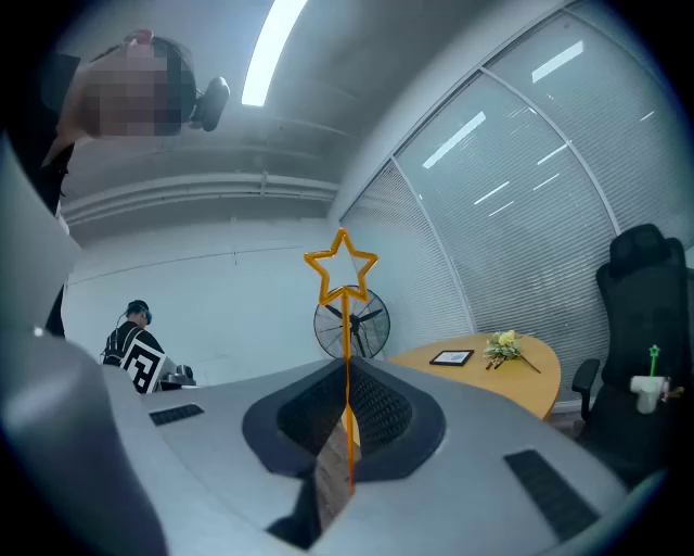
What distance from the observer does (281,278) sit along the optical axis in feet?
5.977

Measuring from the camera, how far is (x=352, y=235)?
203.3 centimetres

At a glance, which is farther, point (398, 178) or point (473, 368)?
point (398, 178)

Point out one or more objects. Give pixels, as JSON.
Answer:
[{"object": "orange star stick", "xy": [345, 286]}]

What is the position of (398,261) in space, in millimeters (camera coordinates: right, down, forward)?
(480, -127, 1509)

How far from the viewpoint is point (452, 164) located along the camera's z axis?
0.931 meters

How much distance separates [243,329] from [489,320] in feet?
6.903

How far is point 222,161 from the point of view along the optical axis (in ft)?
5.254

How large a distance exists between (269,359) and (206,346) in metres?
0.640

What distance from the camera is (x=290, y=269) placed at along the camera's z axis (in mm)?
1906

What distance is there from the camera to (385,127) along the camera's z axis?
4.295 feet

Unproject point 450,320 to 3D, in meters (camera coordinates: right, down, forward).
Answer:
(0.804, 0.363, 1.135)

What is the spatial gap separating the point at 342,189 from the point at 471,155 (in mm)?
1574

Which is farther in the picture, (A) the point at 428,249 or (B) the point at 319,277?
(B) the point at 319,277

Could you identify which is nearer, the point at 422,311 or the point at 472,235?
the point at 472,235

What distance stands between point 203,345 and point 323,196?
225.2 centimetres

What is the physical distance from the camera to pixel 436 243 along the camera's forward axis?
3.843ft

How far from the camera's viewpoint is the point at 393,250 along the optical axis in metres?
1.545
